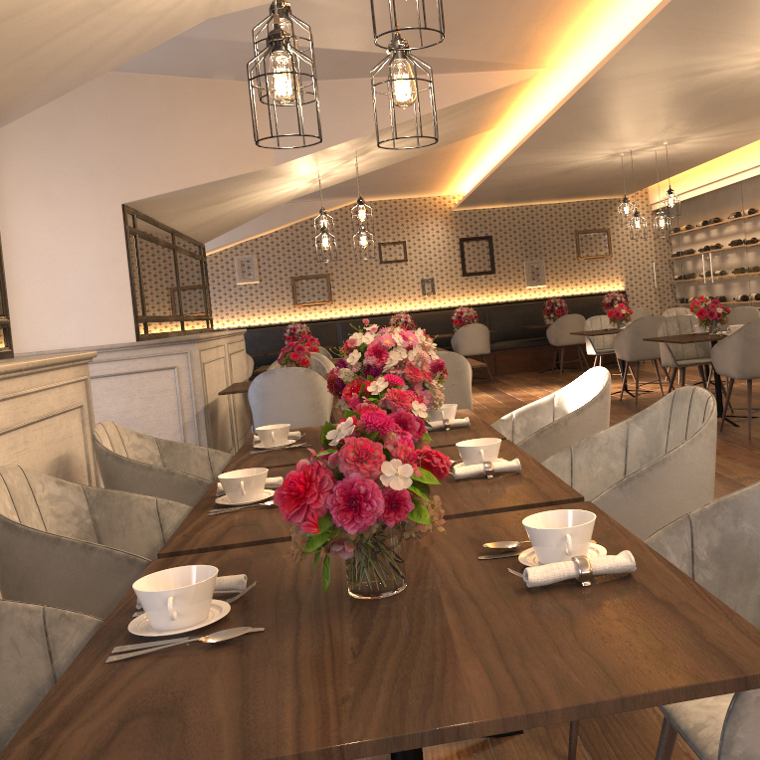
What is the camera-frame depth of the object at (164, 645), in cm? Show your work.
Edge pixels: (109, 655), (263, 627)
True size across the line of sight ≈ 21.8 cm
Apparent size = √((263 − 109)² + (655 − 627)²) = 157 px
Focal length ≈ 880 px
Depth = focal length × true size ÷ apparent size = 880 × 21.8 ÷ 157 = 122.2 cm
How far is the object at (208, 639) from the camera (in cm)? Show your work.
Edge pixels: (111, 653), (263, 628)
True size across the line of sight ≈ 22.2 cm
Apparent size = √((263 − 111)² + (653 − 628)²) = 154 px
Depth = focal length × true size ÷ apparent size = 880 × 22.2 ÷ 154 = 126.9 cm
